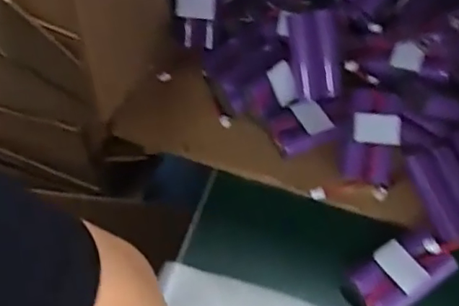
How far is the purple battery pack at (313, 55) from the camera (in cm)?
42.2
